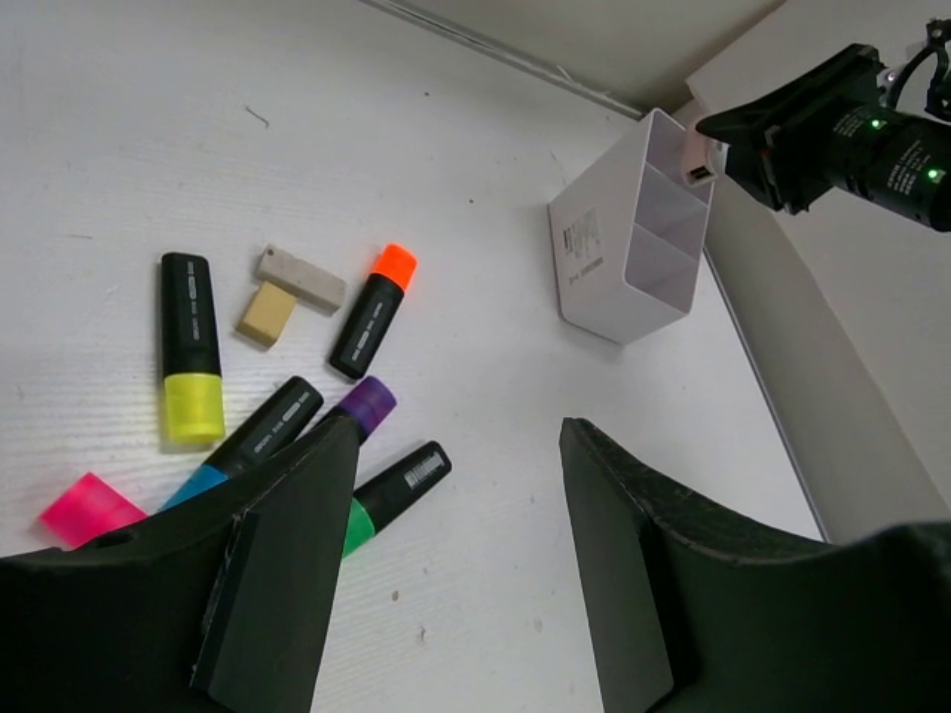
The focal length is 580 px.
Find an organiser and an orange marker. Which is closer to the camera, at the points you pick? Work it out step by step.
Organiser: at (632, 245), depth ≈ 49.2 cm
Orange marker: at (373, 311), depth ≈ 37.5 cm
Compare the depths: 37.5 < 49.2
Closer to the camera: orange marker
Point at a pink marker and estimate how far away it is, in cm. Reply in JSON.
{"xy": [82, 504], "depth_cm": 24.0}
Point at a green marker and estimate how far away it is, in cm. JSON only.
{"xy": [388, 493], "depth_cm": 33.4}
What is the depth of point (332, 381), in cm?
35.3
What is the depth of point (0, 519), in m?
0.234
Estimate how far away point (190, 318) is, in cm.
29.8
